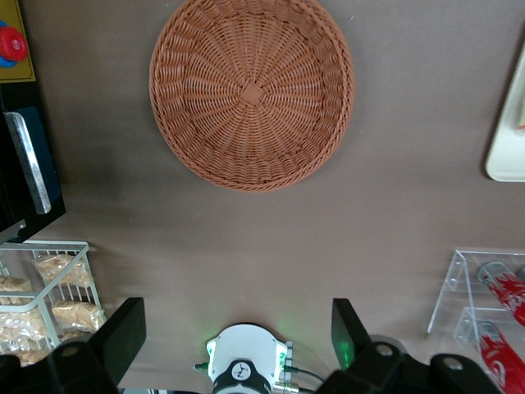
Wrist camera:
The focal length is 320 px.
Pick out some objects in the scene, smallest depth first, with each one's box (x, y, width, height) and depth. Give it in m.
- black toaster oven: [0, 0, 65, 244]; 0.471 m
- red soda can: [477, 321, 48, 73]; 0.483 m
- round brown wicker basket: [149, 0, 205, 192]; 0.496 m
- plastic-wrapped bread: [0, 308, 48, 33]; 0.512 m
- white tray: [486, 43, 39, 139]; 0.522 m
- red soda can: [477, 262, 48, 65]; 0.557 m
- plastic-wrapped bread: [0, 276, 32, 29]; 0.564 m
- plastic-wrapped bread: [34, 254, 60, 33]; 0.624 m
- white wire basket: [0, 241, 103, 112]; 0.668 m
- plastic-wrapped bread: [52, 301, 54, 31]; 0.673 m
- plastic-wrapped bread: [61, 331, 28, 10]; 0.702 m

